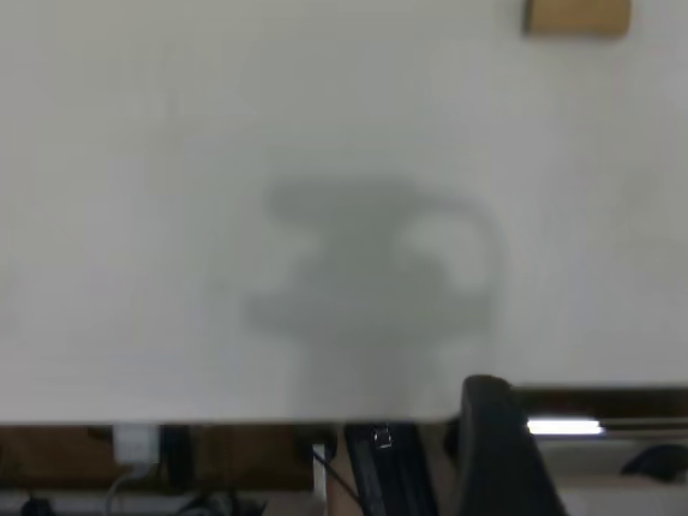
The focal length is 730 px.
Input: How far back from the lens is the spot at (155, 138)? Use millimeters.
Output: About 527 mm
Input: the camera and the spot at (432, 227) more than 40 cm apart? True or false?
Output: True
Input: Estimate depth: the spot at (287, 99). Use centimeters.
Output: About 52 cm
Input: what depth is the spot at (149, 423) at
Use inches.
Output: About 21 in
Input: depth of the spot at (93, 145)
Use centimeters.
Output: About 53 cm
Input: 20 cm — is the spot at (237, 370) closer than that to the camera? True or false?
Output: False
